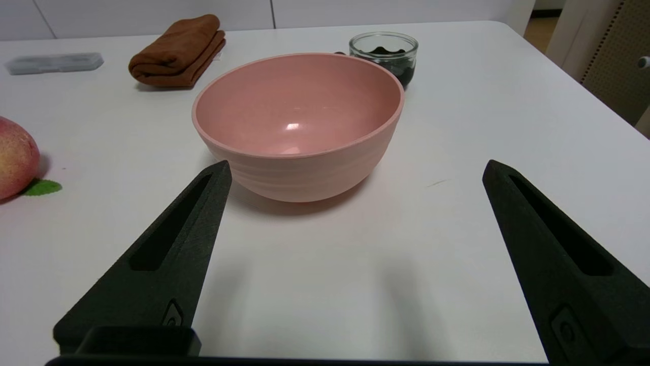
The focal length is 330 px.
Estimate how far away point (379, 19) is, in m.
0.581
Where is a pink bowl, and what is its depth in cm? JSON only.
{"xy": [296, 115], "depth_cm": 31.7}
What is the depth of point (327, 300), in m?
0.203
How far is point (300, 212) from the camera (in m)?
0.259
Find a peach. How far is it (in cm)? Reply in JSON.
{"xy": [19, 149], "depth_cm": 27.1}
